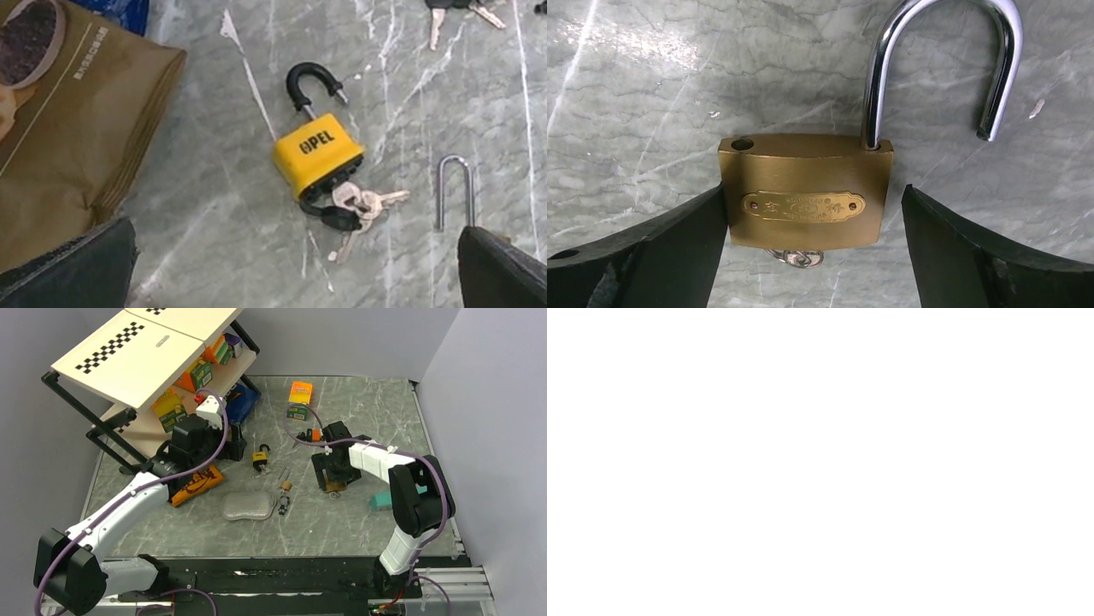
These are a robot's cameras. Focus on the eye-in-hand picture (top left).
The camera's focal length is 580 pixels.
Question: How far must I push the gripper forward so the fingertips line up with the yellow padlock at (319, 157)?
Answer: 0.141 m

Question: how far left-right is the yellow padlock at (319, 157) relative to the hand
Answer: Right by 0.006 m

